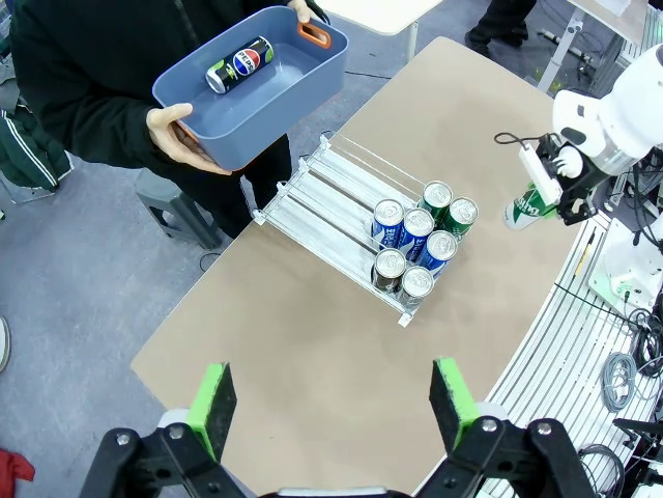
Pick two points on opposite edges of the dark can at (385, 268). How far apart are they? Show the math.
True size ≈ 4.7 cm
Endpoints: (374, 265), (402, 274)
Size in the image = √((402 - 374)² + (274 - 265)²) = 29 px
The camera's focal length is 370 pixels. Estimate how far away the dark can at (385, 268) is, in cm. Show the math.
Depth = focal length × true size / size in the image = 370 × 4.7 / 29 = 60.0 cm
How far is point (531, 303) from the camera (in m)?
0.69
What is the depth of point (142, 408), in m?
1.47
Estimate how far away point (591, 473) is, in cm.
64.8
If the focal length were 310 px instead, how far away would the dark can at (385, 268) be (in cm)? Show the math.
Depth = focal length × true size / size in the image = 310 × 4.7 / 29 = 50.2 cm
